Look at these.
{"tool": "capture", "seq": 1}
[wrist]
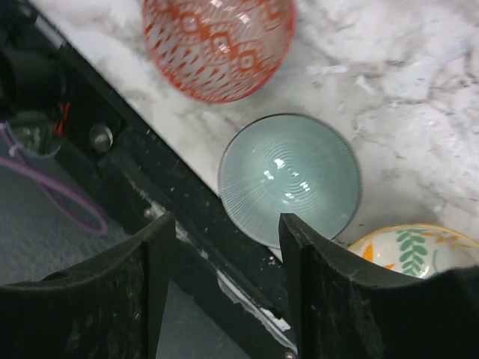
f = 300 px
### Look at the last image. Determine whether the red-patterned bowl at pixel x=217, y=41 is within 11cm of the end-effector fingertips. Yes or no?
No

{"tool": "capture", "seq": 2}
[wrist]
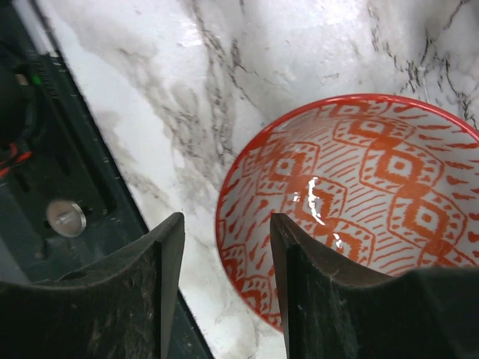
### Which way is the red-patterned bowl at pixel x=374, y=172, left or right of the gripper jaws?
The side of the gripper that the red-patterned bowl at pixel x=374, y=172 is on is the right.

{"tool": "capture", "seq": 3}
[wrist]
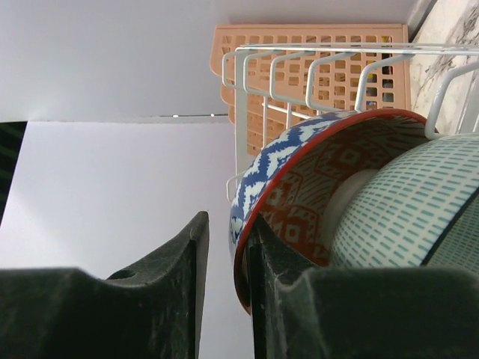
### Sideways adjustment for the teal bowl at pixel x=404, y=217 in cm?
In the left-right direction, the teal bowl at pixel x=404, y=217 is displaced from the claw by 5.3cm right.

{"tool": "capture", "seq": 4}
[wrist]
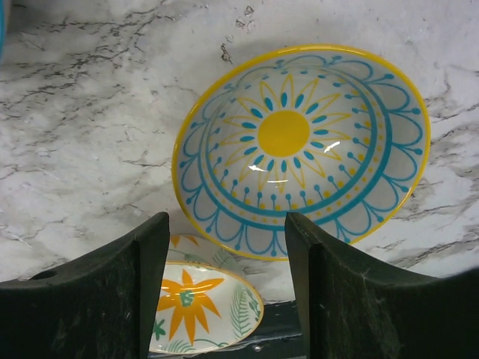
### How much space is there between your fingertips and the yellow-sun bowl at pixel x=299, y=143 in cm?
Distance from the fingertips to the yellow-sun bowl at pixel x=299, y=143: 7.0cm.

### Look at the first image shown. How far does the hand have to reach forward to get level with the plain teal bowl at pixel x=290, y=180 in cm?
The axial distance from the jaws to the plain teal bowl at pixel x=290, y=180 is 9.8cm.

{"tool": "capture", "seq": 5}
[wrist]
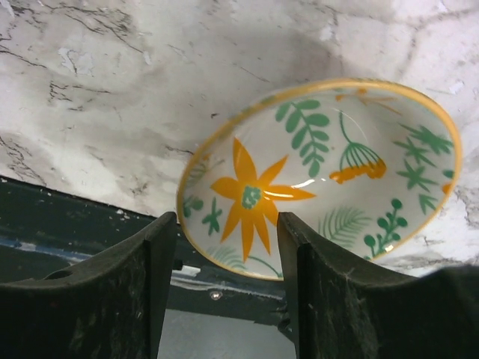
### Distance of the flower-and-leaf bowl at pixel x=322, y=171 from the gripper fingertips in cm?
The gap from the gripper tips to the flower-and-leaf bowl at pixel x=322, y=171 is around 6.6cm.

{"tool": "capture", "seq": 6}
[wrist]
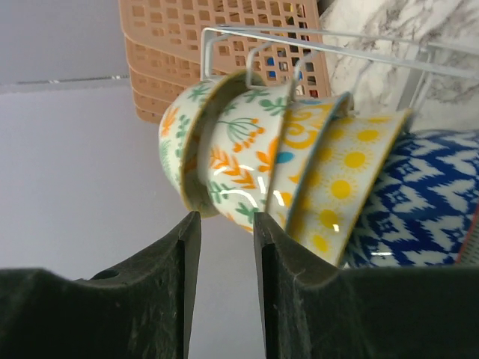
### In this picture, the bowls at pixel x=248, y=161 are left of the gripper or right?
To line up with the bowls at pixel x=248, y=161, the gripper must shift right.

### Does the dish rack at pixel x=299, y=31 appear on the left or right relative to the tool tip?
To reach the dish rack at pixel x=299, y=31, the hand has to go right.

